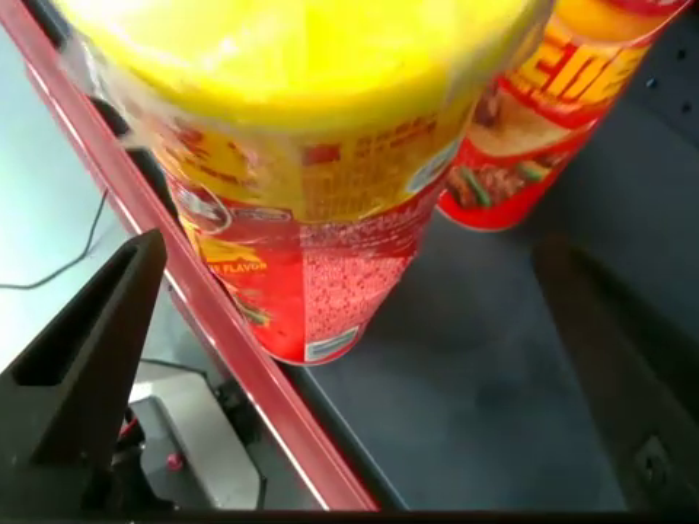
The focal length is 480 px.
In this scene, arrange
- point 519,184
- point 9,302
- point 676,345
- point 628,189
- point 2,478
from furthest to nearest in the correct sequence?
point 9,302, point 628,189, point 519,184, point 676,345, point 2,478

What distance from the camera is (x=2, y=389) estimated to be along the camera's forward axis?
71mm

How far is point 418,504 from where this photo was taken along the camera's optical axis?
0.23 m

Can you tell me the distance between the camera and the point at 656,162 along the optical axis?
315 millimetres

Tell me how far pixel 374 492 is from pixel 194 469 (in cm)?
77.7

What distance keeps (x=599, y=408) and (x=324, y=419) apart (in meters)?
0.16

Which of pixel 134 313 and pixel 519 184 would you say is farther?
pixel 519 184

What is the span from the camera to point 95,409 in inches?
3.15

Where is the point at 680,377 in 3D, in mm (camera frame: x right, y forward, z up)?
(53, 81, -19)

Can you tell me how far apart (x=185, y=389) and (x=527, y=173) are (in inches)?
34.20

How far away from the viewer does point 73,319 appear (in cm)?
8.4

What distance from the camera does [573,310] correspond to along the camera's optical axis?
0.350 feet

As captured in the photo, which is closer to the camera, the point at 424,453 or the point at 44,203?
the point at 424,453

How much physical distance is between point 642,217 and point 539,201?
0.06 metres

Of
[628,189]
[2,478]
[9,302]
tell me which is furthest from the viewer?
[9,302]

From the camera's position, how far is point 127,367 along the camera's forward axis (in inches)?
3.74

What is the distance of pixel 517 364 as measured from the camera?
25.5cm

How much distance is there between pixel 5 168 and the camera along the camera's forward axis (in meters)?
1.31

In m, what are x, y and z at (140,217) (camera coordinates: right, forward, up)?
(-0.128, 0.282, 0.027)

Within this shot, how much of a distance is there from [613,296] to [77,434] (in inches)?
3.99

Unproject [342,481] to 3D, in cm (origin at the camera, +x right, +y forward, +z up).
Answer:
(-0.3, 22.9, -10.6)

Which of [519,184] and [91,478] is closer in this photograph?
[91,478]
